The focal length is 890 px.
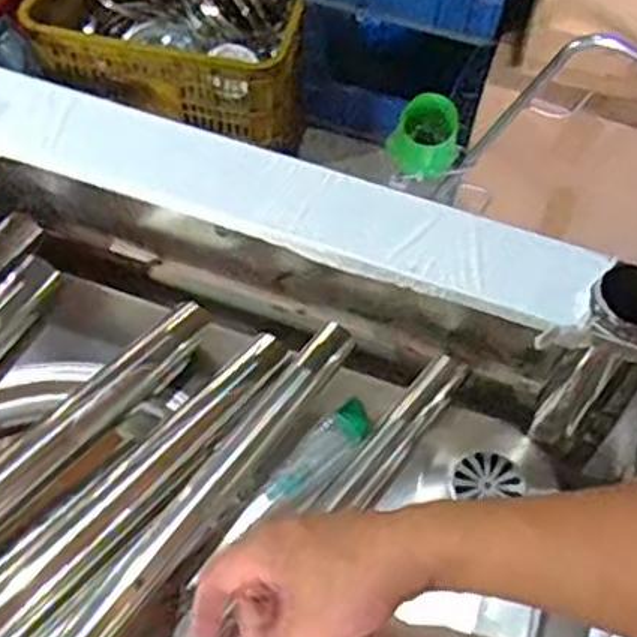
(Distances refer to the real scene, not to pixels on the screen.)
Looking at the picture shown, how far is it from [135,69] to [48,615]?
1249 mm

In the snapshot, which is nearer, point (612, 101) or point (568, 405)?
point (568, 405)

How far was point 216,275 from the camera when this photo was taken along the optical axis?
78.1 cm

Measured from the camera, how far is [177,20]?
175.7 cm

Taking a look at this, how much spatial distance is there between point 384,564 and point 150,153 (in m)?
0.303

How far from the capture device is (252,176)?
59.7cm

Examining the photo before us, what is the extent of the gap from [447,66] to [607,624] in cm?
143.1

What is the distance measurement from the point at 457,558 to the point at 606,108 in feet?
3.912

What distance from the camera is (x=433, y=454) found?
745 millimetres

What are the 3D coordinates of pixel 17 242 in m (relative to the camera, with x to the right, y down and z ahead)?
(-0.260, -0.068, 0.773)

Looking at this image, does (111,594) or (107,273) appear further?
(107,273)

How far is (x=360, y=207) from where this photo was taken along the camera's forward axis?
0.591 meters

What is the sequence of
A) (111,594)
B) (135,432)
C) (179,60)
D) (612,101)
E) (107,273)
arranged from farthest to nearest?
(179,60) > (612,101) > (107,273) > (135,432) > (111,594)

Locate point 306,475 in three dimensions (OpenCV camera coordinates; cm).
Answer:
(-0.9, 11.6, 69.1)

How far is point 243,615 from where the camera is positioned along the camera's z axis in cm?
56.5

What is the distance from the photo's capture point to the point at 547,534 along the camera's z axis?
45.3 cm

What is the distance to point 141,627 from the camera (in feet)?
2.172

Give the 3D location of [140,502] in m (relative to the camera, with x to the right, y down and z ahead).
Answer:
(-0.134, 0.136, 0.697)

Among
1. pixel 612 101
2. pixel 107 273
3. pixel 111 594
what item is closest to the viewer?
pixel 111 594

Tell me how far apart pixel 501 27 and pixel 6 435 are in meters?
1.186

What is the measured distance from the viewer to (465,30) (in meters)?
1.612

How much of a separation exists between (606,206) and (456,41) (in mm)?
426

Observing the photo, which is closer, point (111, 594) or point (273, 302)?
point (111, 594)
